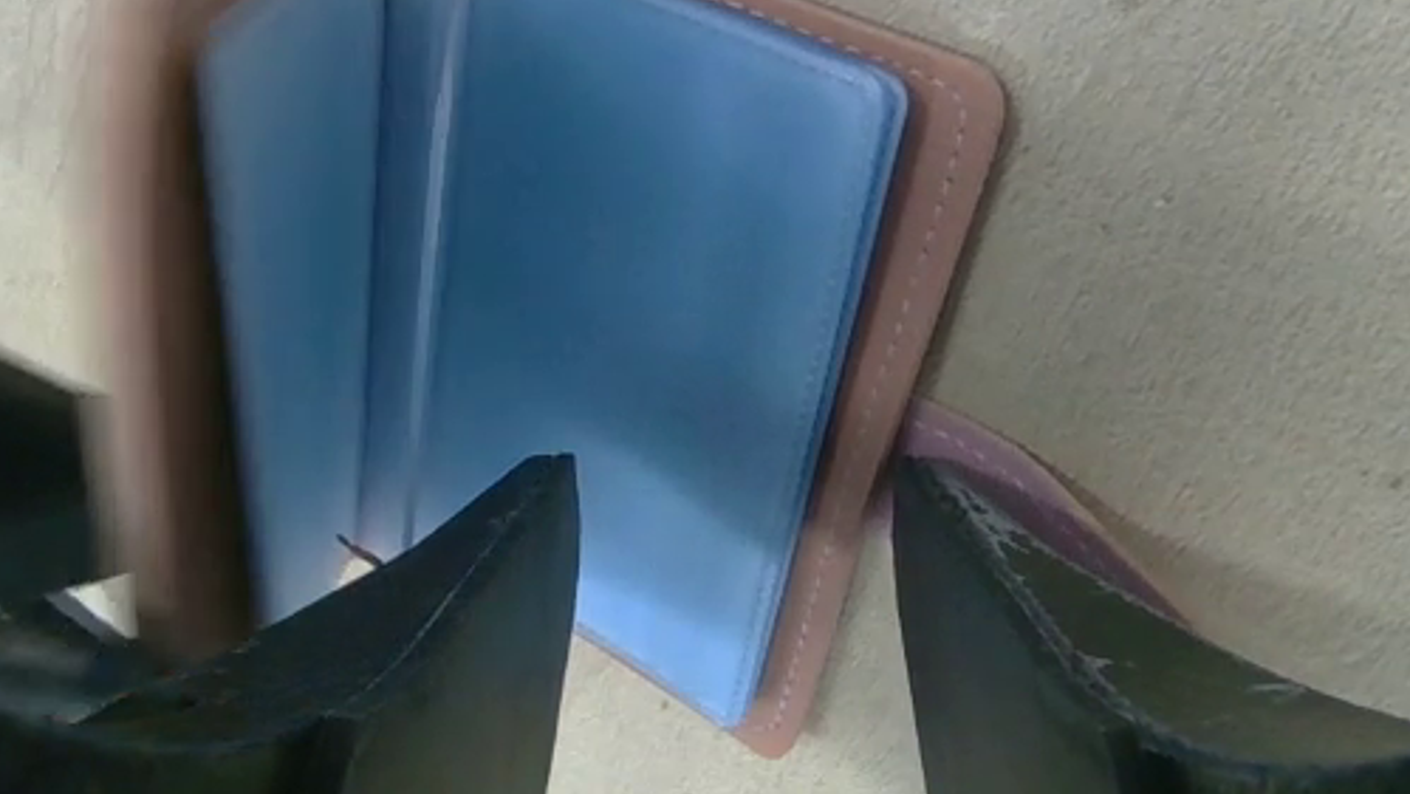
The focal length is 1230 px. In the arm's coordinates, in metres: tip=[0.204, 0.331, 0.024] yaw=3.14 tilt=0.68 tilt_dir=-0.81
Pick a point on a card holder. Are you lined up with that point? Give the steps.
Card holder: at (552, 165)
Where the gripper would land if lowered vertically: (753, 477)
Offset right in the picture ≈ -0.027 m
Offset up in the picture ≈ 0.037 m
Picture right, in the arm's axes = (cos(yaw), sin(yaw)) = (cos(3.14), sin(3.14)) = (-1.000, 0.002)
Picture up, in the arm's axes = (-sin(yaw), cos(yaw)) = (-0.002, -1.000)
Move = offset right * picture right + offset up * picture up = -0.027 * (-1.000, 0.002) + 0.037 * (-0.002, -1.000) = (0.027, -0.037) m
Goal = tip + move = (0.204, 0.331) + (0.027, -0.037) = (0.231, 0.294) m
Distance to move = sqrt(0.027^2 + (-0.037)^2) = 0.046 m
Lined up (within 0.02 m)? 0.046 >= 0.02, so no
